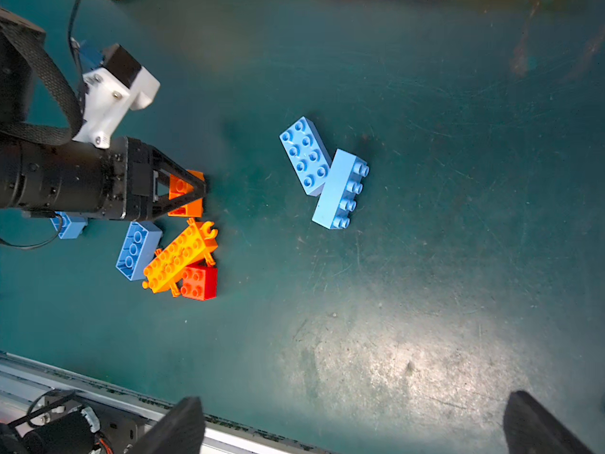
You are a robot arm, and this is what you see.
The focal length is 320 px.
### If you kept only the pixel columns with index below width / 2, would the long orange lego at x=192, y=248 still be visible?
Yes

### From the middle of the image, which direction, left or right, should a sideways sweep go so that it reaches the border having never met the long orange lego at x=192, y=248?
Right

